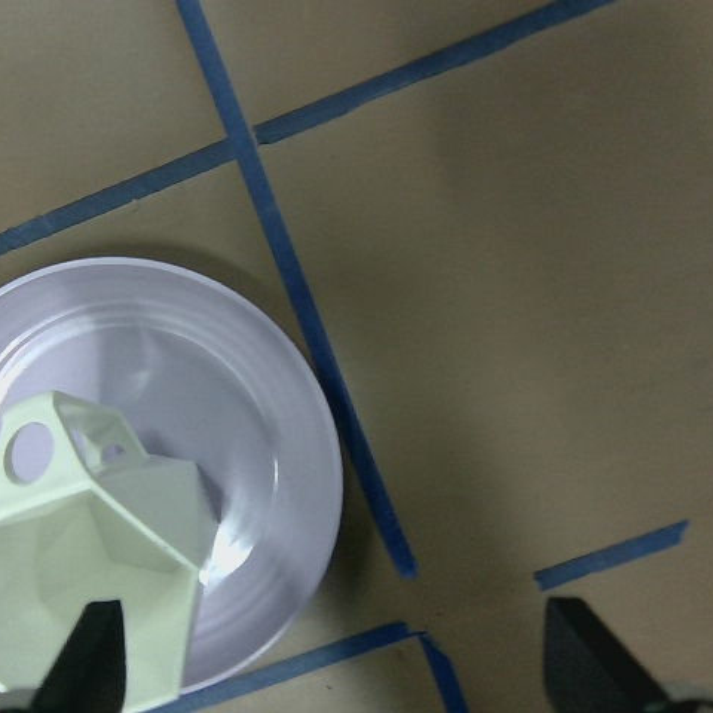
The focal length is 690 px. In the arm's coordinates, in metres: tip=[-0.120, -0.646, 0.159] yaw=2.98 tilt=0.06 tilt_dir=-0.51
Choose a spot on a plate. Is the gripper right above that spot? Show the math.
Plate: at (143, 337)
Spot straight below the gripper: (331, 460)
Error right in the image ≈ -0.087 m
Error up in the image ≈ 0.055 m
Image right, in the arm's axes = (cos(yaw), sin(yaw)) = (cos(2.98), sin(2.98)) = (-0.987, 0.161)
Image up, in the arm's axes = (-sin(yaw), cos(yaw)) = (-0.161, -0.987)
Move = error right × image right + error up × image up = -0.087 × (-0.987, 0.161) + 0.055 × (-0.161, -0.987) = (0.077, -0.068) m
New position = tip + move = (-0.120, -0.646) + (0.077, -0.068) = (-0.043, -0.714) m
Distance to move = √(0.077² + (-0.068)²) = 0.103 m
Lined up (within 0.02 m)? 0.103 ≥ 0.02, so no
